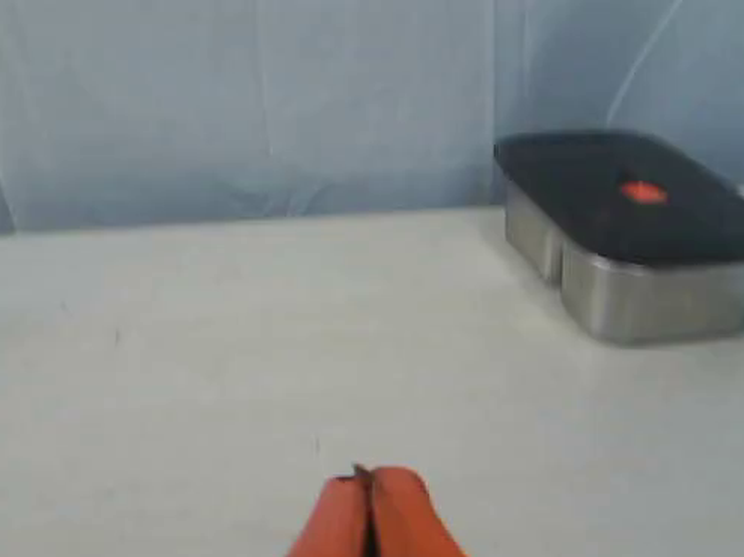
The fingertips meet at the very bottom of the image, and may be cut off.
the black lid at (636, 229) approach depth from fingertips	39 cm
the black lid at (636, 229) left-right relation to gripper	Right
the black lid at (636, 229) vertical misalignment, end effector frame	4 cm down
